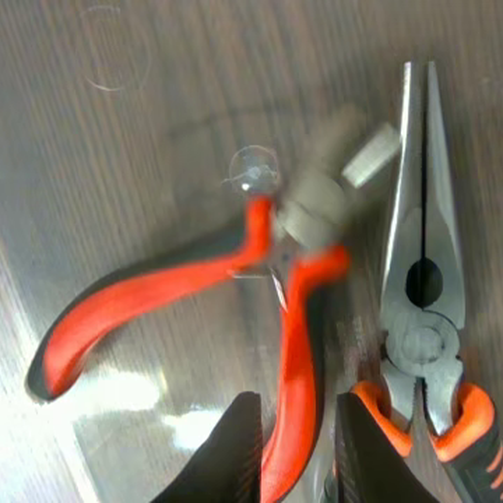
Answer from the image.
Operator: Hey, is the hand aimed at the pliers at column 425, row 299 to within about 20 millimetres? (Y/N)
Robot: N
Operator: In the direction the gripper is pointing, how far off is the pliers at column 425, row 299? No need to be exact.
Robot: About 0.02 metres.
